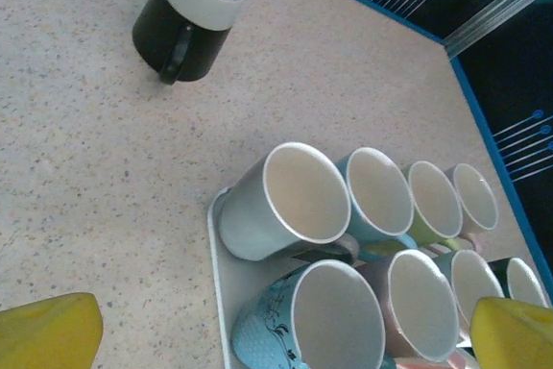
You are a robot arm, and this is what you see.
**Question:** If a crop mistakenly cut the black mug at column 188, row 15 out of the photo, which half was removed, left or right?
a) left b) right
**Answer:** a) left

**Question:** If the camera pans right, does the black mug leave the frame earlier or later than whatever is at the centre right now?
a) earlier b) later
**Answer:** a) earlier

